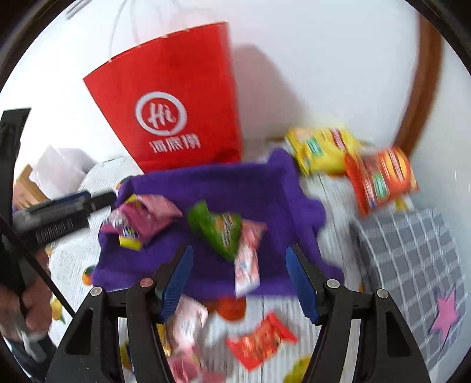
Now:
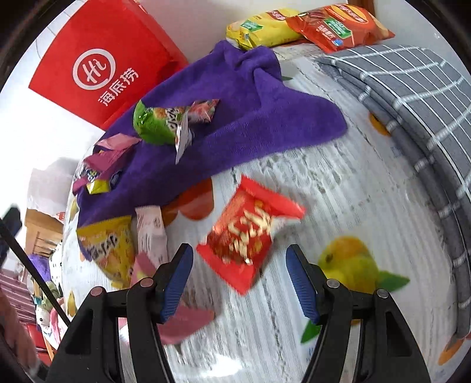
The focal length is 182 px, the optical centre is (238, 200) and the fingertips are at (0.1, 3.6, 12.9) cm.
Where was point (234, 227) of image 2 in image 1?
[258, 340]
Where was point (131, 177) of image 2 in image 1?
[167, 251]
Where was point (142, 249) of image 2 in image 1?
[181, 331]
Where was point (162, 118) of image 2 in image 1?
[220, 232]
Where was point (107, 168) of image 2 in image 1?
[147, 234]
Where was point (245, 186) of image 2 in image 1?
[270, 318]
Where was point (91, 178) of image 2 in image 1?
[126, 234]
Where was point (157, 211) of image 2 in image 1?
[201, 307]
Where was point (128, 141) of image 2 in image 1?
[171, 214]
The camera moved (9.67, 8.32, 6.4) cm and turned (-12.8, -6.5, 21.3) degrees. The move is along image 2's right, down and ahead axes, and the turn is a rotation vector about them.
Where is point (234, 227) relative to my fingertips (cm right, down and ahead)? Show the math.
Match in image 1: (258, 340)
Lens distortion: too large to triangulate
Estimated depth ≈ 12.3 cm
Right of the camera = (x − centre x) × depth ÷ focal length = (234 − 238) × 12.3 ÷ 182 = -0.3 cm
Down from the camera = (y − centre y) × depth ÷ focal length = (227 − 200) × 12.3 ÷ 182 = 1.8 cm
From the fingertips = (right, down, depth) − fingertips = (-0.3, 1.8, 12.3) − (0.1, 3.6, 12.9) = (-0.4, -1.8, -0.6) cm
Between the fingers? no
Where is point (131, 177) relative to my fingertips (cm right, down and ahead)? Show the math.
Match in image 1: (167, 251)
Lens distortion: too large to triangulate
Estimated depth ≈ 22.6 cm
Right of the camera ≈ -15.4 cm
Down from the camera ≈ -3.4 cm
From the fingertips = (right, down, depth) − fingertips = (-15.4, -3.4, 22.6) − (0.1, 3.6, 12.9) = (-15.5, -7.0, 9.7) cm
Between the fingers? no
